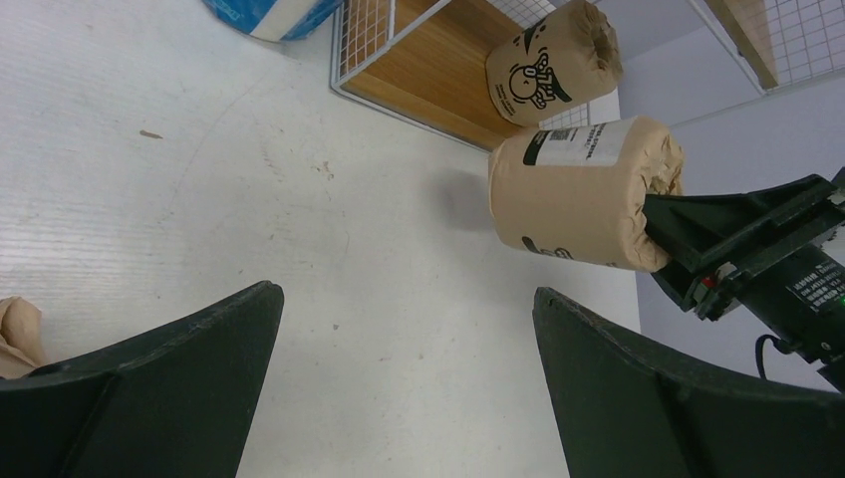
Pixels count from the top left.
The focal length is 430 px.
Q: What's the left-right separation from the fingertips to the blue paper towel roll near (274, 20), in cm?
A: left 10.2 centimetres
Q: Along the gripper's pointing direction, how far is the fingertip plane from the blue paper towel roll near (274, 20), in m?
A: 0.236 metres
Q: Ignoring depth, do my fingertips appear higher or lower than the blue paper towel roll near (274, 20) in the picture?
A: lower
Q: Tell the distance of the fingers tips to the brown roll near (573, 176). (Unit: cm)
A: 19.5 centimetres
